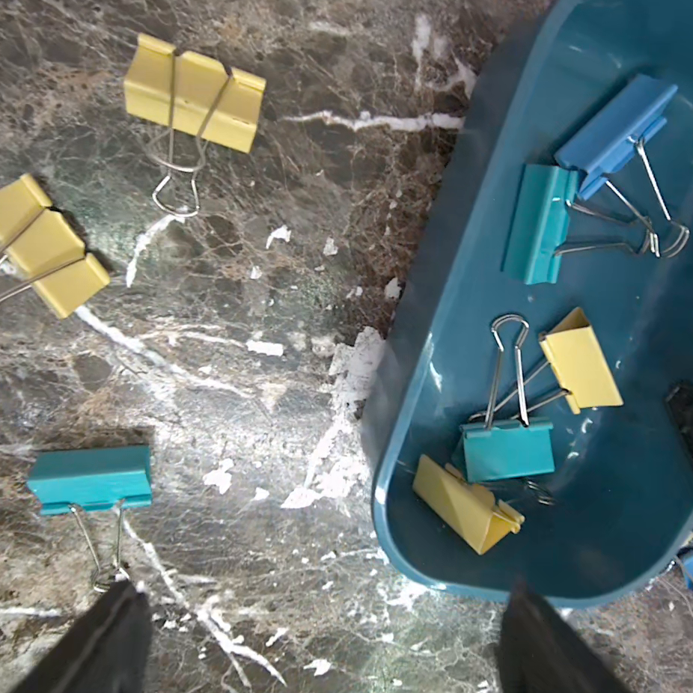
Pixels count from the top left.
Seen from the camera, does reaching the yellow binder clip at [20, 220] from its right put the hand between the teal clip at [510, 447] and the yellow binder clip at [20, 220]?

Yes

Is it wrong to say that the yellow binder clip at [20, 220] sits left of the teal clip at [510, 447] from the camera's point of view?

No

